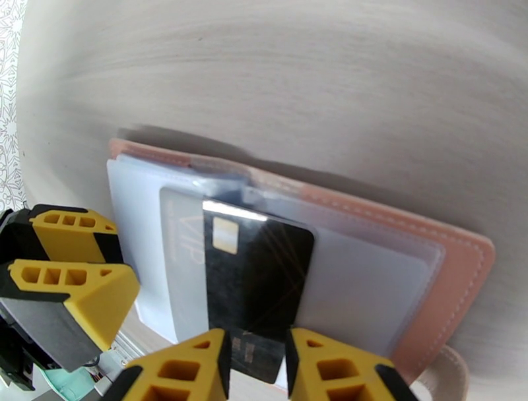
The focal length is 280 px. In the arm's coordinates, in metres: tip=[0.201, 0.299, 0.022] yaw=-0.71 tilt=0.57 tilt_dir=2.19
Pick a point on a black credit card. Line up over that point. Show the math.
Black credit card: at (264, 264)
Spot straight below the gripper: (271, 339)
Error right in the picture ≈ -0.003 m
Error up in the picture ≈ 0.032 m
Picture right, in the arm's axes = (cos(yaw), sin(yaw)) = (cos(-0.71), sin(-0.71)) = (0.758, -0.652)
Picture up, in the arm's axes = (-sin(yaw), cos(yaw)) = (0.652, 0.758)
Move = error right × picture right + error up × picture up = -0.003 × (0.758, -0.652) + 0.032 × (0.652, 0.758) = (0.019, 0.026) m
Target = tip + move = (0.201, 0.299) + (0.019, 0.026) = (0.220, 0.325) m
Distance to move = √(0.019² + 0.026²) = 0.032 m
Already lined up (within 0.02 m)? 0.032 ≥ 0.02, so no
